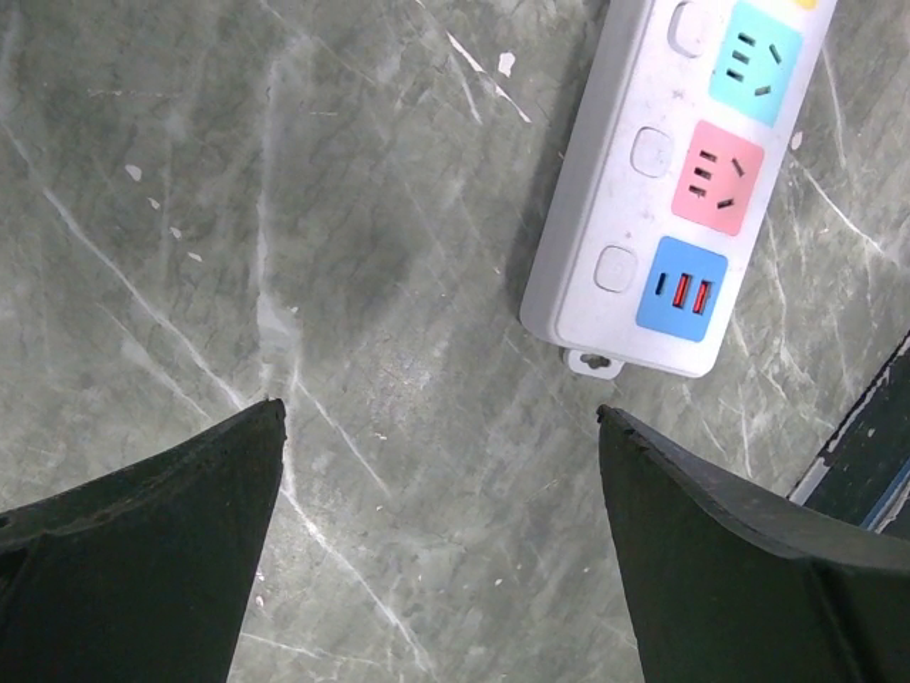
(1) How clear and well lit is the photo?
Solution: The photo is evenly lit and mostly clear, with soft shadows.
(2) how far r the fingers from the power strip seen at (674, 185)
Roughly is fine.
Solution: 5 inches, roughly.
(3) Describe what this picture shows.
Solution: A white power strip with coloured socket panels lies on a grey marble-patterned surface, with two dark gripper fingers reaching in from the bottom of the view.
